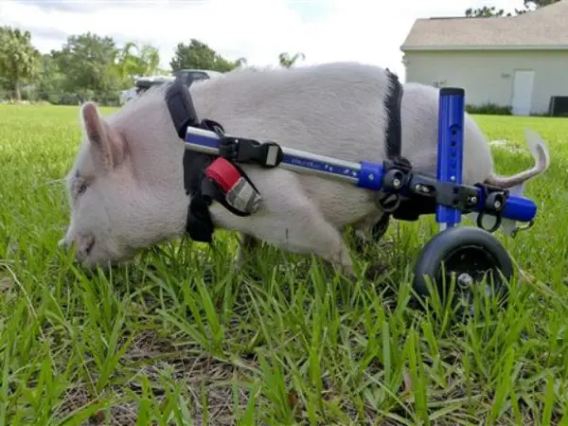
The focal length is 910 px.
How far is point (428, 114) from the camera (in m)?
1.120
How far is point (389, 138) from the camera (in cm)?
109.3
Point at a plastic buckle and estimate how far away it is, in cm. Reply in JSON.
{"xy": [251, 151], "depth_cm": 104.5}
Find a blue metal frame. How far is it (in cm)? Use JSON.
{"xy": [375, 170], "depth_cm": 106.2}
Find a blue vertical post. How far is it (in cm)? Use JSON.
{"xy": [451, 148], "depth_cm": 106.3}
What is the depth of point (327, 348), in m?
0.970
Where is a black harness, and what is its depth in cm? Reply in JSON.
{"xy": [270, 160], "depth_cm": 104.6}
